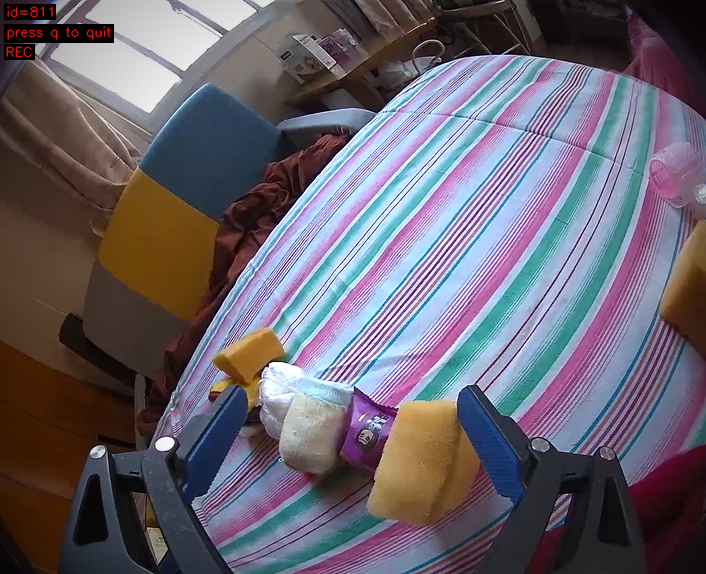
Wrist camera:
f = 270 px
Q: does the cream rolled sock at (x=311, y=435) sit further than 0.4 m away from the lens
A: no
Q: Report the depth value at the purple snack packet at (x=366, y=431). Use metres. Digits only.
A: 0.152
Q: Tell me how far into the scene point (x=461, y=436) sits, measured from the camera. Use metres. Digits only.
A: 0.105
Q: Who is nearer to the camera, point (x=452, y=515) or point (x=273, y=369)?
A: point (x=452, y=515)
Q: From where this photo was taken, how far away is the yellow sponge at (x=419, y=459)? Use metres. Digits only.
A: 0.108
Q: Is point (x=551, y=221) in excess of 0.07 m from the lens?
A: yes
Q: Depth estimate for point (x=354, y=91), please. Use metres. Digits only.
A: 0.605
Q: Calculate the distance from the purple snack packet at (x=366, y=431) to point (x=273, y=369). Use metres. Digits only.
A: 0.113
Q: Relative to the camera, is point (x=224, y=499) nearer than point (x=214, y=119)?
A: yes
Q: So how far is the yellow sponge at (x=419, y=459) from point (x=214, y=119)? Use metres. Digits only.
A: 0.981
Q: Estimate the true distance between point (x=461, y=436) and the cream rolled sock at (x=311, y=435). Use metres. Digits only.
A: 0.102
